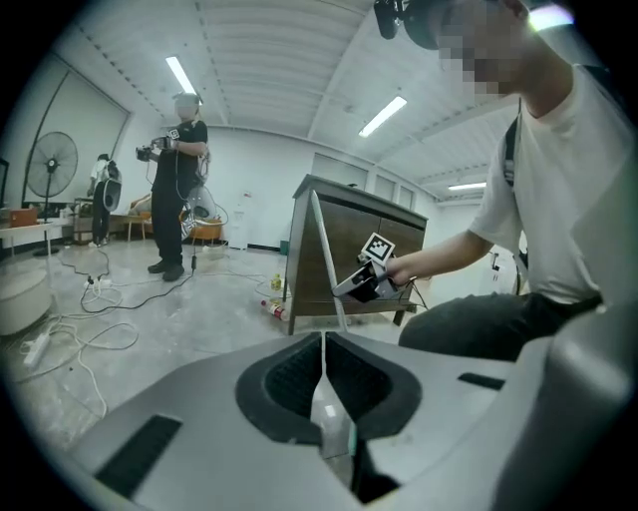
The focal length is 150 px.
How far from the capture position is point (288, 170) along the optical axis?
3226 millimetres

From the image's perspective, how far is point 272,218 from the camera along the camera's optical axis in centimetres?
331.1

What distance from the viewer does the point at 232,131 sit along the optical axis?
2.611m

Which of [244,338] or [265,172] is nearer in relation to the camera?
[244,338]

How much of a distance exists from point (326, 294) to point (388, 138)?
370.8 cm

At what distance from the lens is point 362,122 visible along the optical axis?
7.861ft

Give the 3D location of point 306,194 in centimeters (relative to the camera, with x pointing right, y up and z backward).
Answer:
(-7.7, 28.0, -65.6)

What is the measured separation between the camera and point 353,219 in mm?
699

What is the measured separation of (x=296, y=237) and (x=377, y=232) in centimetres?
41.9

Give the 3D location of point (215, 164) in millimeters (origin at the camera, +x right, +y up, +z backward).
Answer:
(-2435, 2066, -2672)

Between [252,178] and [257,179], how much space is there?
0.118m

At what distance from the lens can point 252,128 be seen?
2619mm

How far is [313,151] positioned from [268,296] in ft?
12.036

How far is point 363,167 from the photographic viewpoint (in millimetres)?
3792

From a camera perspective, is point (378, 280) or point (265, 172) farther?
point (265, 172)

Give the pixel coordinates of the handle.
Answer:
[327, 257]

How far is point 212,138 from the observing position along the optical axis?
2.497 m

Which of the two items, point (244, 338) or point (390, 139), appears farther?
point (390, 139)
